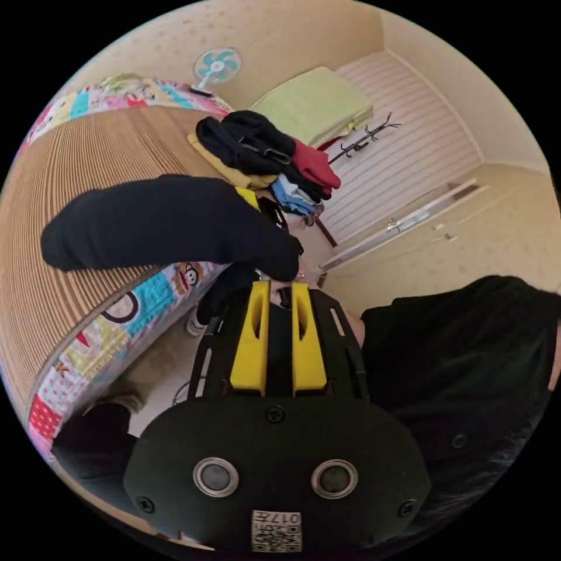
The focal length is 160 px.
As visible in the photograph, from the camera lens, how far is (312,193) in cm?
73.1

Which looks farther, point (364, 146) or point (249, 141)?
point (364, 146)

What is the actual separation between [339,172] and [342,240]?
1.122 m

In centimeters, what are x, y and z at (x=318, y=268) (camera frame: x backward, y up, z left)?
(-211.6, 22.6, -44.9)

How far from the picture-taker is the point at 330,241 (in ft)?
8.831

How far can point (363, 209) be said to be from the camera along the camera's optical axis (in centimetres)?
224.3

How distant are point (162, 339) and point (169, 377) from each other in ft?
0.643

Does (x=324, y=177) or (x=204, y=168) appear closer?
(x=204, y=168)

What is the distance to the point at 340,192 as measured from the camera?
2238 millimetres

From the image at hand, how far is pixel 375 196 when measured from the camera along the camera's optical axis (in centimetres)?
206.0

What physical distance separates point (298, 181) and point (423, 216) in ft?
5.335

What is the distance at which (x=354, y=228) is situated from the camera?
8.017ft

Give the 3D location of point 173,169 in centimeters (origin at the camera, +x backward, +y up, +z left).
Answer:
(-29.3, 28.8, 27.5)

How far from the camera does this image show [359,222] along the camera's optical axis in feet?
7.748

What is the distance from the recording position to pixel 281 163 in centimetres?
61.5

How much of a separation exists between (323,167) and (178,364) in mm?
1231

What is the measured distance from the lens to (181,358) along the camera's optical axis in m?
0.724

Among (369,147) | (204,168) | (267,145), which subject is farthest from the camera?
(369,147)

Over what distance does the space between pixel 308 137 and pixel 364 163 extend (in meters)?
0.953

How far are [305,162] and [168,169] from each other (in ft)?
1.879

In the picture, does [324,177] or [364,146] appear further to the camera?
[364,146]

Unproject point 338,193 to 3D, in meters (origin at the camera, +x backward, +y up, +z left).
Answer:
(-2.264, 1.437, -0.857)

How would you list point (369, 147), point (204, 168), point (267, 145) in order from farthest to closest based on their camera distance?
1. point (369, 147)
2. point (267, 145)
3. point (204, 168)
